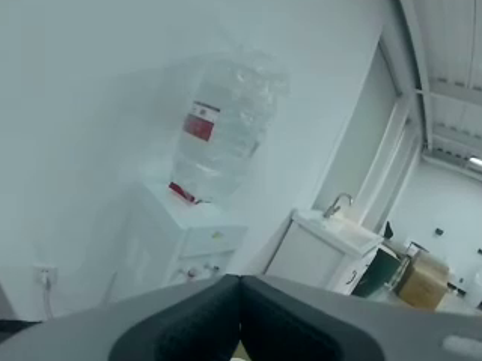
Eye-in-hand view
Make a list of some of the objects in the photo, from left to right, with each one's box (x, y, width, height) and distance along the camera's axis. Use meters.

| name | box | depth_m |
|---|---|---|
| white wall socket | [32, 265, 25, 21] | 0.635 |
| white water dispenser | [108, 184, 139, 117] | 0.622 |
| clear plastic water jug | [170, 53, 118, 150] | 0.648 |
| cardboard box | [398, 251, 51, 59] | 2.464 |

